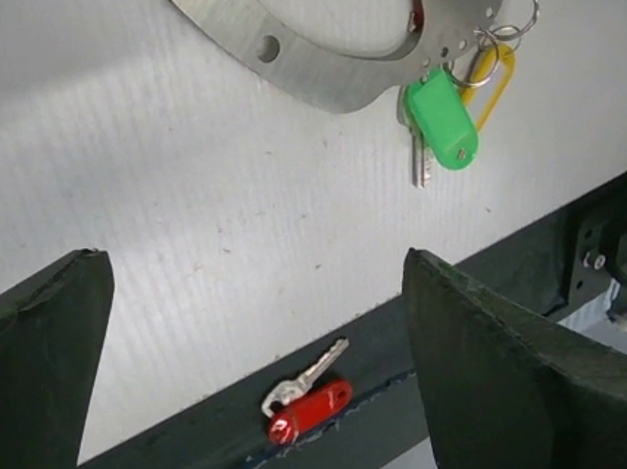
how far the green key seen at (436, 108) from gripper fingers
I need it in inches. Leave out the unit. 6.0
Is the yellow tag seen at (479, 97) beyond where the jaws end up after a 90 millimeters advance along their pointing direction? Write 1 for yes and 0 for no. 1
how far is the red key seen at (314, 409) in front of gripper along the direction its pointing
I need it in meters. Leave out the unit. 0.035
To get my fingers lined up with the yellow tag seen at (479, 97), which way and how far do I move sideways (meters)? 0.100 right
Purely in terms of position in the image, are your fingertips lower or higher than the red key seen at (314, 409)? higher
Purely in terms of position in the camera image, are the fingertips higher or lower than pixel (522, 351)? higher
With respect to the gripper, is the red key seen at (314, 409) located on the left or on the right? right
